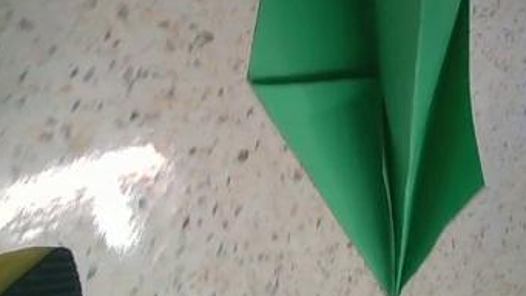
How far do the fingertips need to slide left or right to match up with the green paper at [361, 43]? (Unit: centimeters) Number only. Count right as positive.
+1.1
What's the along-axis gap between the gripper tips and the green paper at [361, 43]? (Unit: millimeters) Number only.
102
